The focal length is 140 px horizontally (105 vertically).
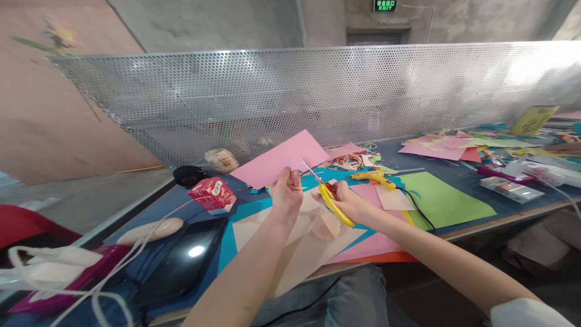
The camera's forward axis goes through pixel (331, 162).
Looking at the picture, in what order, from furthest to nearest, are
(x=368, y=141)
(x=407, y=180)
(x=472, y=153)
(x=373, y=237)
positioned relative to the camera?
(x=368, y=141), (x=472, y=153), (x=407, y=180), (x=373, y=237)

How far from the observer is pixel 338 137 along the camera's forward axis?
733 mm

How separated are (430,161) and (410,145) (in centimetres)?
18.1

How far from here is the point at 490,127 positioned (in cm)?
85.1

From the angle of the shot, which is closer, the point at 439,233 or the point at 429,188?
the point at 439,233

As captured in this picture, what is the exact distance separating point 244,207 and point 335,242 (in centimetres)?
27.2

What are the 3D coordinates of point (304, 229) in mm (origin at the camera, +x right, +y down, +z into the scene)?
(-57, 187, 300)

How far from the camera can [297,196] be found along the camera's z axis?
29.6 cm

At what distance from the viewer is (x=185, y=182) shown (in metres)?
0.483

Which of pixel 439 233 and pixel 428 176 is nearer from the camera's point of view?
pixel 439 233

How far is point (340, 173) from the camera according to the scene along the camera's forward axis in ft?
1.656

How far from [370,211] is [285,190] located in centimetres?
16.5

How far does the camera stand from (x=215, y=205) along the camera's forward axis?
0.349 metres

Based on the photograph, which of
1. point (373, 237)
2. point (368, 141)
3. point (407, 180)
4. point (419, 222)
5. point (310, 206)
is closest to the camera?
point (373, 237)

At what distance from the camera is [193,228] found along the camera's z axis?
0.328 metres

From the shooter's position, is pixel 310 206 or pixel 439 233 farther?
pixel 310 206

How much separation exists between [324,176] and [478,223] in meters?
0.391

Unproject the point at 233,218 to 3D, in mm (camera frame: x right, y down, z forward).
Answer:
(-241, 183, 352)

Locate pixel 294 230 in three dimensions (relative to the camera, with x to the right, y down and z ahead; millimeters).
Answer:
(-79, 190, 302)

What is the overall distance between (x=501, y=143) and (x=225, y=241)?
110.0 cm

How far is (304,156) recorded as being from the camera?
0.289m

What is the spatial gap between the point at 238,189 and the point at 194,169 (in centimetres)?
23.0

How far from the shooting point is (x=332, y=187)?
12.20 inches
